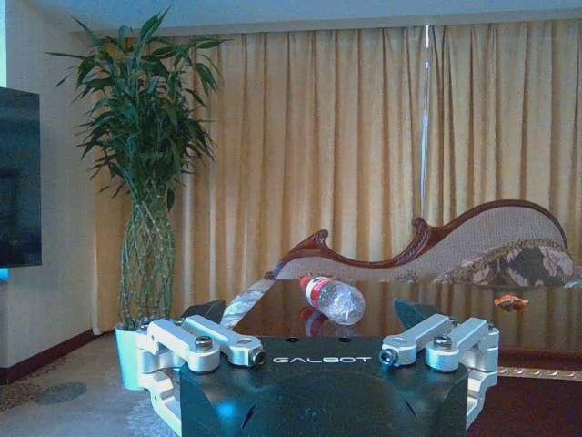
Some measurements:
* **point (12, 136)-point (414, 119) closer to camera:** Point (12, 136)
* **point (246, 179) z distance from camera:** 268 centimeters
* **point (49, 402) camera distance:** 185 centimeters
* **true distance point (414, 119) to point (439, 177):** 45 centimeters
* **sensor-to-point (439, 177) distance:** 254 centimeters
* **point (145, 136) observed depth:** 195 centimeters
